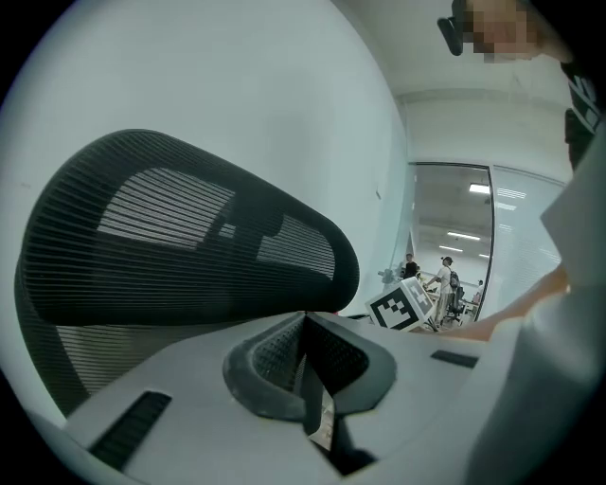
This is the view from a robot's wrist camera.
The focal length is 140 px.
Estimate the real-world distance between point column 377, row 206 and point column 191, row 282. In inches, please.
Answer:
31.8 inches
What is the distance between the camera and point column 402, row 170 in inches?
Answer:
38.7 inches
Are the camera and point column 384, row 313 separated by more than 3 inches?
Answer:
yes
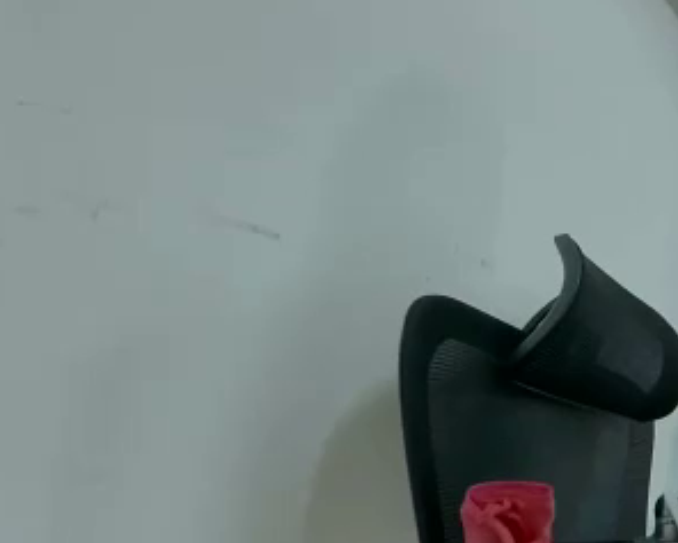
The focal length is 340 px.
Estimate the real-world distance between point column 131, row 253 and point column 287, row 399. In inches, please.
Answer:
8.0 inches
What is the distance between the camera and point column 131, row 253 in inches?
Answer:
12.5 inches
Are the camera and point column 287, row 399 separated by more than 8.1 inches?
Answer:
yes
